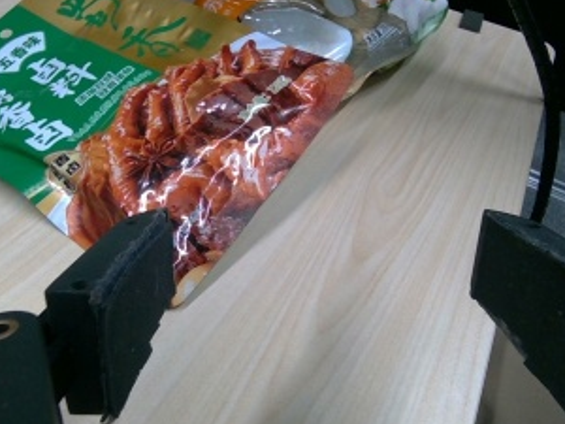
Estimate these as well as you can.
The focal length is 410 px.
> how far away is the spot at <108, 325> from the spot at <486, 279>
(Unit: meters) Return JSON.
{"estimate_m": 0.079}
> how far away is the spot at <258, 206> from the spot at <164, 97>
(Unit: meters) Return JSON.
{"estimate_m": 0.084}
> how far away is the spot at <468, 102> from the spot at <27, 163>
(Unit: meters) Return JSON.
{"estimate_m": 0.296}
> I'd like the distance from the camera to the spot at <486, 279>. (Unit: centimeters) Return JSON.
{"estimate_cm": 9.2}
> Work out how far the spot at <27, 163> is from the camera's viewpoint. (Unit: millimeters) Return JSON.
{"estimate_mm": 210}
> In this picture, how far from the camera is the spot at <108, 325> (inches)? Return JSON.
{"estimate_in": 2.6}
